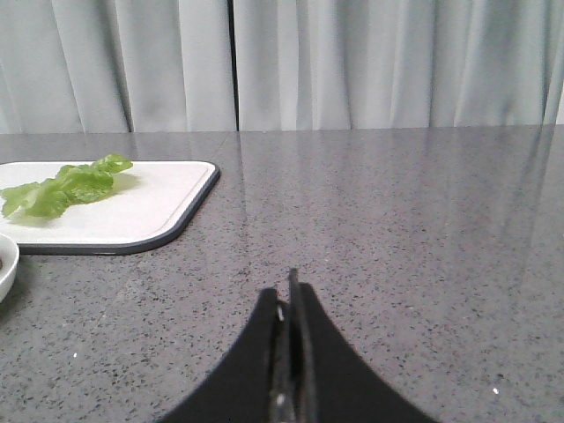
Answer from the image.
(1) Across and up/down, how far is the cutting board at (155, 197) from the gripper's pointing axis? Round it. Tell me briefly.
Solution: The gripper should go 14 centimeters left and 9 centimeters down.
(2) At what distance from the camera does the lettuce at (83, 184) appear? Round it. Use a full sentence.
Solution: Seen from the camera, the lettuce at (83, 184) lies at a depth of 46 centimeters.
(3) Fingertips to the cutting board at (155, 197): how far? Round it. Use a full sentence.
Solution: From the fingertips, the distance to the cutting board at (155, 197) comes to 37 centimeters.
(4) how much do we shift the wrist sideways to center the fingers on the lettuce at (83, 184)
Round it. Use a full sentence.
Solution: Lining my fingers up with the lettuce at (83, 184) takes a sideways move of 21 centimeters left.
